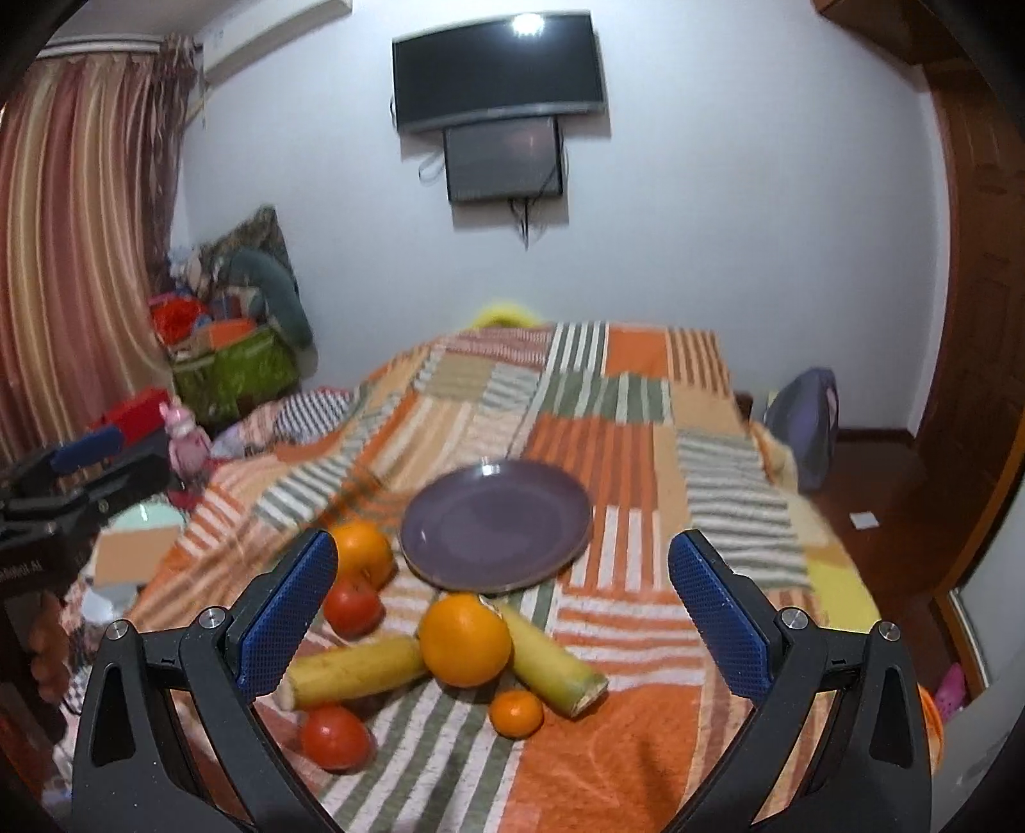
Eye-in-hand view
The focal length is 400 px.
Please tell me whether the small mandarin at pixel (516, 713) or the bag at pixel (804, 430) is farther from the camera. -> the bag
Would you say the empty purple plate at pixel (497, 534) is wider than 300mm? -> no
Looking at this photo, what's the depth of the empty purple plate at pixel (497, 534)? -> approximately 382mm
